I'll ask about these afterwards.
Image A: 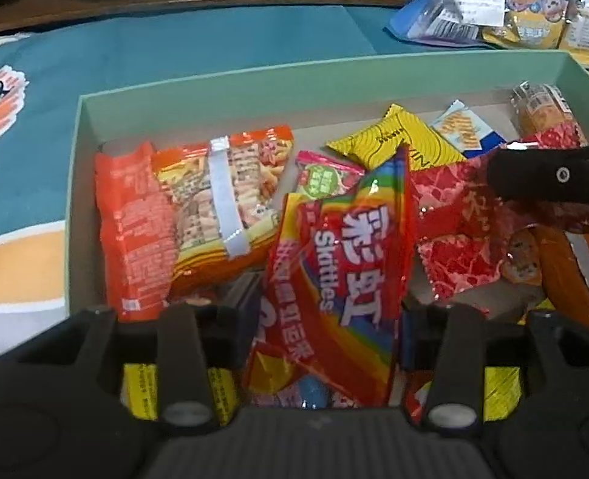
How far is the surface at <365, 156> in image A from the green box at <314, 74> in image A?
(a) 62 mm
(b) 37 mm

(a) 62 mm

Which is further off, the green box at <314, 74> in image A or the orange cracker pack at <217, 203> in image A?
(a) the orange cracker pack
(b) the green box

(b) the green box

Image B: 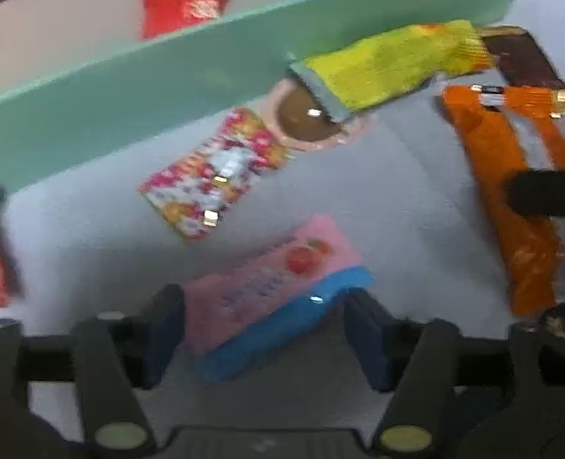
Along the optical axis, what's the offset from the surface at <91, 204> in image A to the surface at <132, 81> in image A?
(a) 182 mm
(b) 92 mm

(b) 92 mm

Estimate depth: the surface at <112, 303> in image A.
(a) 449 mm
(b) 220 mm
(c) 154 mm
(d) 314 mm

(b) 220 mm

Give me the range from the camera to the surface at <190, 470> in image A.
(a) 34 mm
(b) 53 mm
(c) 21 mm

(b) 53 mm

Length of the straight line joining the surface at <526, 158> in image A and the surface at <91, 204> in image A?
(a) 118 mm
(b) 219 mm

(b) 219 mm

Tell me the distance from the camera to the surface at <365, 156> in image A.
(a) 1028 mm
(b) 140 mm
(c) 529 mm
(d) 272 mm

(d) 272 mm

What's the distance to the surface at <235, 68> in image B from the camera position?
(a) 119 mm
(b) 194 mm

(b) 194 mm

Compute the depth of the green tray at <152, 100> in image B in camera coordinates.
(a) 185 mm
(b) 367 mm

(a) 185 mm

